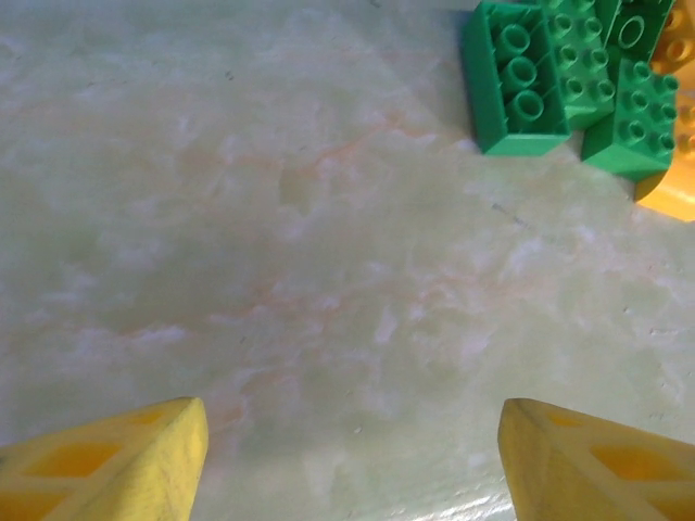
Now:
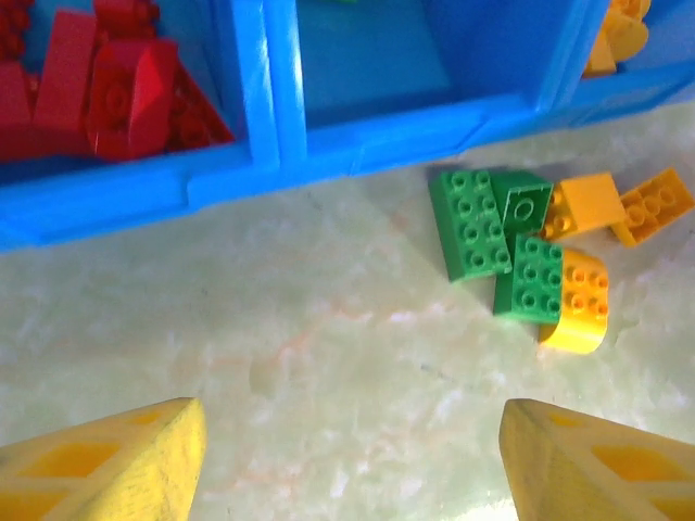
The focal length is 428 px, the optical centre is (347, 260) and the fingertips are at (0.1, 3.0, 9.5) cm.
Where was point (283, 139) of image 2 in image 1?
out of view
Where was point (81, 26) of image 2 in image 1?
out of view
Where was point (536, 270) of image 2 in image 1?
[647, 100]
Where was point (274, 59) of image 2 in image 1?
out of view
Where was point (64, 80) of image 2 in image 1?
out of view
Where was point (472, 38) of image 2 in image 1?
out of view
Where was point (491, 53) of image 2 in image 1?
out of view
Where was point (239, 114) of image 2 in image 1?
out of view
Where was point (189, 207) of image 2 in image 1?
out of view
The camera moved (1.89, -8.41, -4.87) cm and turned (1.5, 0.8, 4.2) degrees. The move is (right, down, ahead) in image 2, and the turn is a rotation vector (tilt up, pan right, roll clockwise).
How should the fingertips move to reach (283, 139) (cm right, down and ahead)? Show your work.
In image 1: out of view, so can't triangulate
Depth ~ 18.3 cm
Right of the camera = (x - centre x) * depth / focal length = (283 - 347) * 18.3 / 428 = -2.7 cm
Down from the camera = (y - centre y) * depth / focal length = (139 - 260) * 18.3 / 428 = -5.2 cm
From the fingertips = (right, down, depth) - fingertips = (-2.7, -5.2, 18.3) - (0.1, 3.0, 9.5) = (-2.8, -8.2, 8.8) cm
Is that point where the fingertips would close? no
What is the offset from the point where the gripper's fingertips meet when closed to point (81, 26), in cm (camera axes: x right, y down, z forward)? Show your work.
In image 1: out of view, so can't triangulate
Depth ~ 20.8 cm
Right of the camera ~ -13.1 cm
Down from the camera ~ -11.5 cm
From the fingertips = (right, down, depth) - fingertips = (-13.1, -11.5, 20.8) - (0.1, 3.0, 9.5) = (-13.2, -14.5, 11.3) cm
Is that point where the fingertips would close? no
